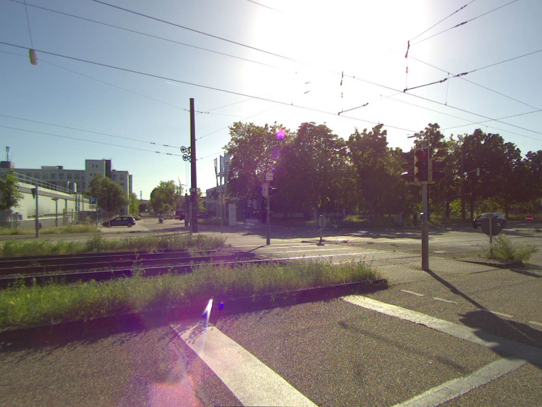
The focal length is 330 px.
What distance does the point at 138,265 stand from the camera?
28.6 ft

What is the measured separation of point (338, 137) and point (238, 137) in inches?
752

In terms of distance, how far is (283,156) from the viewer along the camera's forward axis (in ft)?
136

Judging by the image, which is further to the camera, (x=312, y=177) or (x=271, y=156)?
(x=271, y=156)

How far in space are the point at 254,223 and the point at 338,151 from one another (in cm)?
1326

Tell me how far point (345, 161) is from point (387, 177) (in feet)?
22.9

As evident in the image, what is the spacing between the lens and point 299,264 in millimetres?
7836

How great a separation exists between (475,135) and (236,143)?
1553 inches

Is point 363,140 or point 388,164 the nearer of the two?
point 363,140

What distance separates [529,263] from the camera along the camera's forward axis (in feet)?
33.9

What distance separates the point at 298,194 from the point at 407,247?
2992 cm

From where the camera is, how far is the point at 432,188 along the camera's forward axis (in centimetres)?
4708

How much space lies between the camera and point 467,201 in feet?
183

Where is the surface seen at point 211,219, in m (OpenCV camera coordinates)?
(-8.44, 2.14, 46.51)

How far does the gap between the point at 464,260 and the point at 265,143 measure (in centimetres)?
4997

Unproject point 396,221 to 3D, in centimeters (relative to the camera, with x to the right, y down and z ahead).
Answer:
(1546, 210, 4212)

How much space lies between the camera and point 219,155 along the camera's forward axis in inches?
1994

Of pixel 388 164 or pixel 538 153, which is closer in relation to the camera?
pixel 388 164

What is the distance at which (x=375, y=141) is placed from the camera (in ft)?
129

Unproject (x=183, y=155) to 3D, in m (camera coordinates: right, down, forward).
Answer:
(-7.45, -3.92, 27.85)

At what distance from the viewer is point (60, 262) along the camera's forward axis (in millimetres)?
9543

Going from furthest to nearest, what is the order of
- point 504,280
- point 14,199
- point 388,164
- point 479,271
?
point 388,164 → point 14,199 → point 479,271 → point 504,280

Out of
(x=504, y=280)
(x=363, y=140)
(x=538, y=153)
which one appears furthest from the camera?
(x=538, y=153)
